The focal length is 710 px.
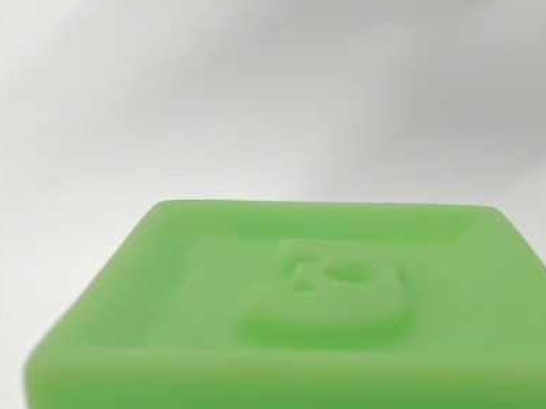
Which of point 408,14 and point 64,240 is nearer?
point 408,14

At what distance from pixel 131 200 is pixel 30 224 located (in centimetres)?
3.5

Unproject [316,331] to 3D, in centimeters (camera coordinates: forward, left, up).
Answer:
(7.7, -0.5, -1.4)

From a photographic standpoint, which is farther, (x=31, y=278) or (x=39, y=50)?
(x=31, y=278)

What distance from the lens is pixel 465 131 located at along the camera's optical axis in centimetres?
21.9

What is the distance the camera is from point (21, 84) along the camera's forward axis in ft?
0.76

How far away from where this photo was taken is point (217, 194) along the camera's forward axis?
0.766 feet

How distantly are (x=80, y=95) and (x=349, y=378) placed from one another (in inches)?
7.11

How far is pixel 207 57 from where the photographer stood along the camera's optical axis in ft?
0.73

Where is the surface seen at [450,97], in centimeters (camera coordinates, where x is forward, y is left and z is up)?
(21.7, -5.5, 3.3)

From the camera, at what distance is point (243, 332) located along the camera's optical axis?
0.08 meters

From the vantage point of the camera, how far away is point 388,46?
0.21m

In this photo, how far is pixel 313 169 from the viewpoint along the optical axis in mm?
227

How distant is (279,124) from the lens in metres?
0.23

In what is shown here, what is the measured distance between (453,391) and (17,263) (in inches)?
8.07

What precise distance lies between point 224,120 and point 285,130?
2.0 cm

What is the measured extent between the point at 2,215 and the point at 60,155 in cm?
3.0

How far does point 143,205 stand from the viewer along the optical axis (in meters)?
0.24

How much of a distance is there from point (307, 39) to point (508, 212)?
85 millimetres

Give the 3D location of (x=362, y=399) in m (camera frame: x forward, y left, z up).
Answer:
(0.070, -0.009, -0.020)

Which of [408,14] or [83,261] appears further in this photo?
[83,261]
